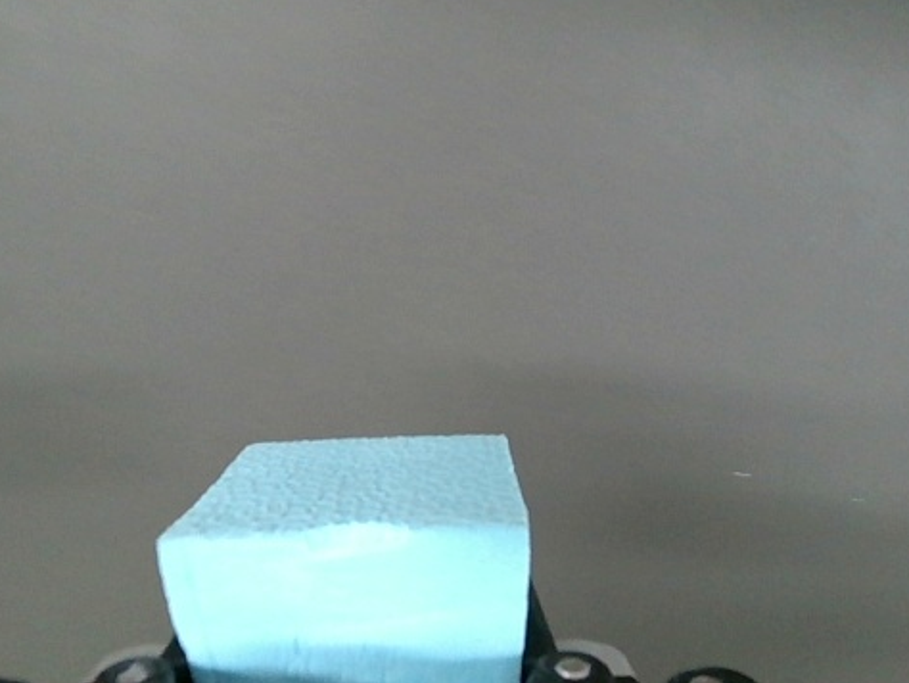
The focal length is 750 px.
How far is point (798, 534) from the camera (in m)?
0.494
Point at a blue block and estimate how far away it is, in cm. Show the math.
Location: (346, 578)
Edges: (173, 621), (524, 621)
Size in the image = 524 − 173 = 351 px
True size ≈ 5.7 cm
Depth = focal length × true size / size in the image = 750 × 5.7 / 351 = 12.2 cm
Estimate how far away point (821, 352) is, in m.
0.463
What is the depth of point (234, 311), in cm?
43.9
